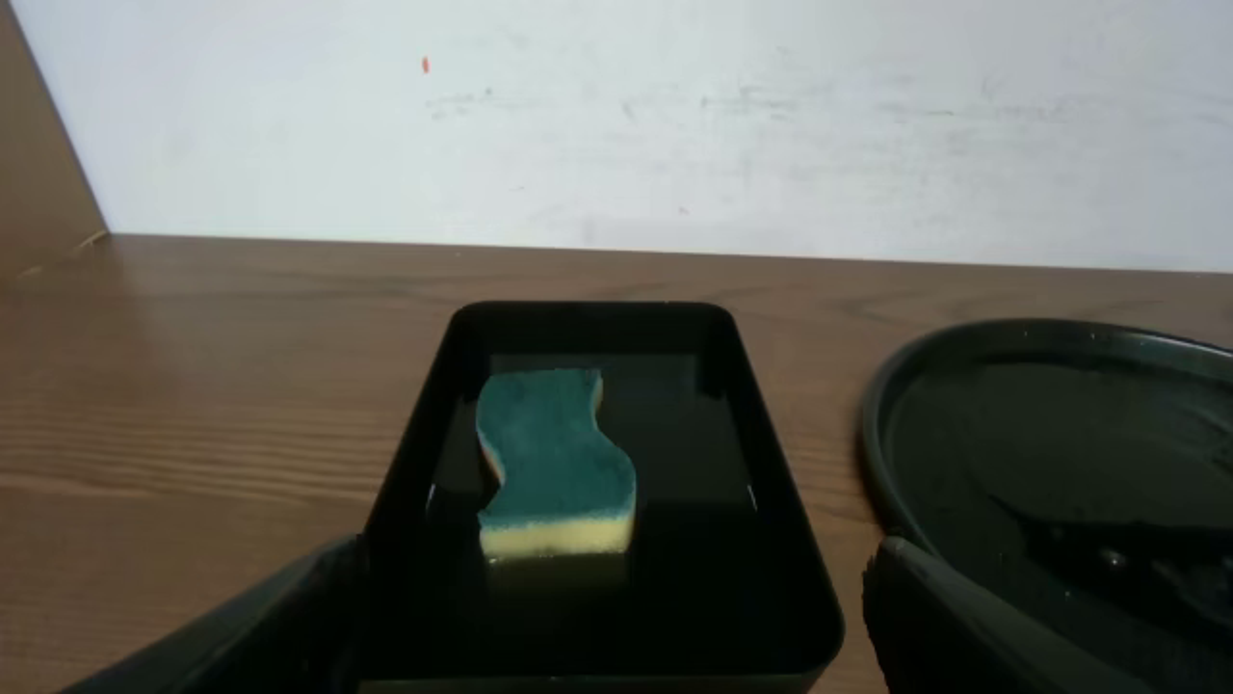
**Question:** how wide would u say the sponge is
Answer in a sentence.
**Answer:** The width of the sponge is 7.0 cm.

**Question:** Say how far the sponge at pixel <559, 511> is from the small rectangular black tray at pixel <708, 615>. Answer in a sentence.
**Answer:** As the crow flies, the sponge at pixel <559, 511> to the small rectangular black tray at pixel <708, 615> is 7.9 cm.

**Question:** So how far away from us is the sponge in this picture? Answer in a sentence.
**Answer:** The camera sees the sponge at a depth of 28.2 cm.

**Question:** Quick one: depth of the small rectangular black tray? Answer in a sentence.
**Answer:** The z-distance from the camera to the small rectangular black tray is 27.0 cm.

